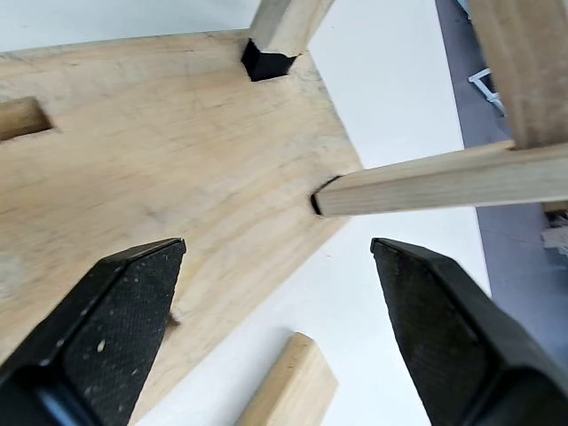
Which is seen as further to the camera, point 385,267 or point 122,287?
point 385,267

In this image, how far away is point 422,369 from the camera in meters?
0.066

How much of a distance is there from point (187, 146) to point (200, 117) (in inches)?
0.76

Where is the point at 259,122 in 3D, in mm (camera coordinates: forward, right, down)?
(166, -13, -66)

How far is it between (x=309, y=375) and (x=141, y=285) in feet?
0.357

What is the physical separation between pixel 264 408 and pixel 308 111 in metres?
0.183

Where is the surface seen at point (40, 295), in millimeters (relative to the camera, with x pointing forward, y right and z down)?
(98, -88, 24)

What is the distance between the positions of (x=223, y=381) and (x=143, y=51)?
0.545 feet

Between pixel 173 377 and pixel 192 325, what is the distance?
23mm

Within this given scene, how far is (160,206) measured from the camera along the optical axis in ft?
0.412

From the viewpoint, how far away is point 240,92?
0.161 m

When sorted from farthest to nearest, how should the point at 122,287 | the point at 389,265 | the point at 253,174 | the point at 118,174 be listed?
1. the point at 253,174
2. the point at 118,174
3. the point at 389,265
4. the point at 122,287

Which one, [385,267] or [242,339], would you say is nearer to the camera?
[385,267]

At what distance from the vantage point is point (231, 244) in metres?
0.144

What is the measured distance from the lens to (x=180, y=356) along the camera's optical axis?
12.3 centimetres

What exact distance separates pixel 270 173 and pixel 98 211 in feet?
0.298

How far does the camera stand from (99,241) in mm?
111

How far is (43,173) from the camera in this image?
10.4cm

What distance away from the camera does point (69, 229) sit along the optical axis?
0.106 metres

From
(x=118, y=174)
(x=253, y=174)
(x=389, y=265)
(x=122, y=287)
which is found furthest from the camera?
(x=253, y=174)

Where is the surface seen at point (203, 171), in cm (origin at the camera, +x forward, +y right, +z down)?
(14.0, -4.0, -3.0)

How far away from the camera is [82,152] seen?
0.367 feet
